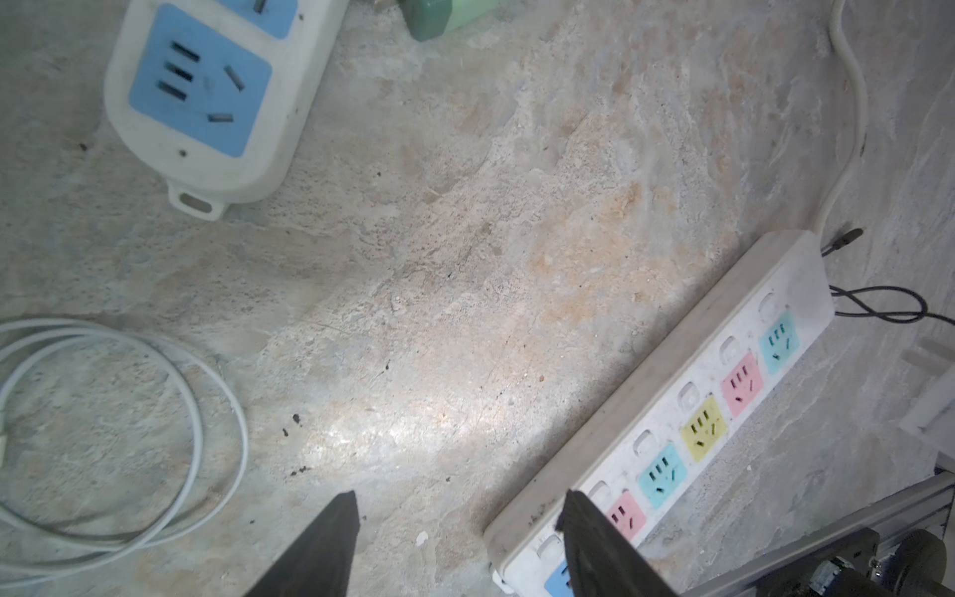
**For alignment with the power strip @ (x=648, y=442), what lateral step should the arm take? Use centimetres. Positive means right.**
11.7

**In the approach direction, what's the distance between the fingertips and the power strip @ (x=648, y=442)? Use centimetres.**
9.1

